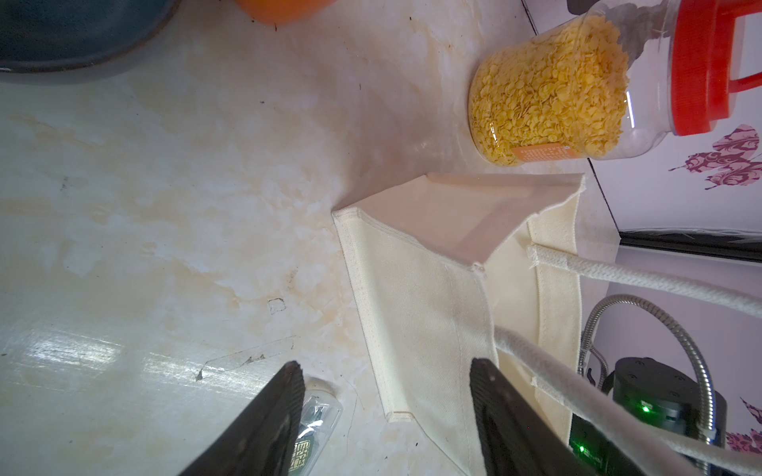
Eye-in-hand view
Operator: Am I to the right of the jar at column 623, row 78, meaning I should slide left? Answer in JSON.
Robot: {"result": false}
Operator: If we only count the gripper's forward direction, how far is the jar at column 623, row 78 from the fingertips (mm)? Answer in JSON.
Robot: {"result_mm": 192}
